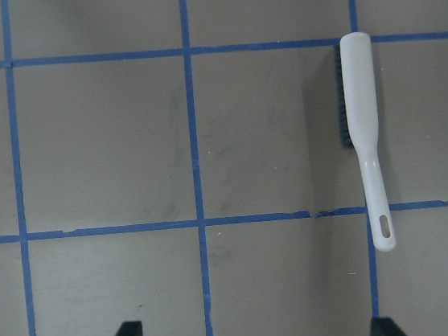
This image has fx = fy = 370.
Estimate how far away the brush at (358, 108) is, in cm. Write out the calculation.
Physical size ≈ 26.7 cm
Endpoints: (349, 34), (375, 247)
Apparent size = √((375 − 349)² + (247 − 34)²) = 215 px
Depth = focal length × physical size / apparent size = 370 × 26.7 / 215 = 45.9 cm
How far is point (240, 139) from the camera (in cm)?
51.9
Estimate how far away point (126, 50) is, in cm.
51.0
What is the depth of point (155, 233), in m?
0.519
